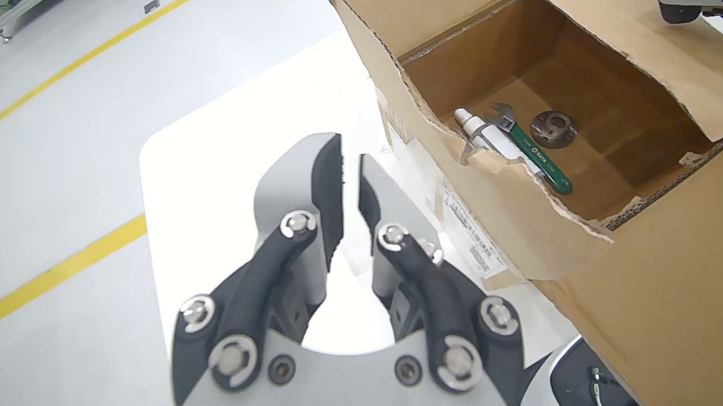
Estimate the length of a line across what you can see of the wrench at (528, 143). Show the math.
Physical size ~ 15.4 cm
Endpoints: (491, 105), (572, 188)
Size in pixels = sqrt((572 - 491)**2 + (188 - 105)**2) = 116 px
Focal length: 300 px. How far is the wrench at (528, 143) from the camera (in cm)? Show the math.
Depth = focal length * physical size / size in pixels = 300 * 15.4 / 116 = 39.8 cm
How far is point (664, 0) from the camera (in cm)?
23.7
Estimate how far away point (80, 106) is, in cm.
166.7
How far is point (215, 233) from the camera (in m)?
0.46
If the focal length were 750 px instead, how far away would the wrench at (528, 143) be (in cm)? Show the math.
Depth = focal length * physical size / size in pixels = 750 * 15.4 / 116 = 99.6 cm
